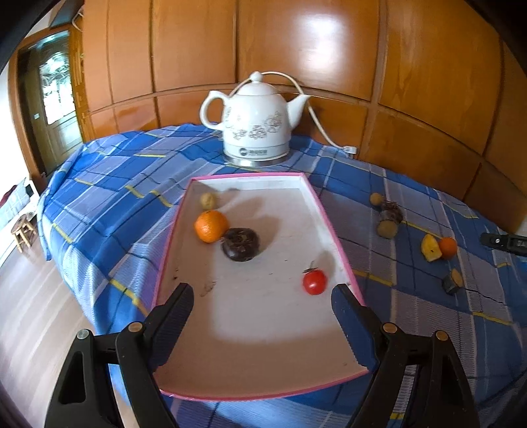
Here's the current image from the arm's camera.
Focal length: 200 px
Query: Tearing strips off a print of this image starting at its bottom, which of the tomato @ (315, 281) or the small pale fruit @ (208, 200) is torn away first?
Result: the tomato
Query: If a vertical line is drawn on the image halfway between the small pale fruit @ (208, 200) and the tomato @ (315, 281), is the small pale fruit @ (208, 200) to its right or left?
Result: left
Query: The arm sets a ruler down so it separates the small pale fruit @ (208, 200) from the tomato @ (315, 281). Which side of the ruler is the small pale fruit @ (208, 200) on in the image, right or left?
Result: left
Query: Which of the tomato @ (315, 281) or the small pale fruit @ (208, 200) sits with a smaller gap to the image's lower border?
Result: the tomato
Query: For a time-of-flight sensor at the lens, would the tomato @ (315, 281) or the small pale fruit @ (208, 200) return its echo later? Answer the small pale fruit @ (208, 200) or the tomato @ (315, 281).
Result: the small pale fruit
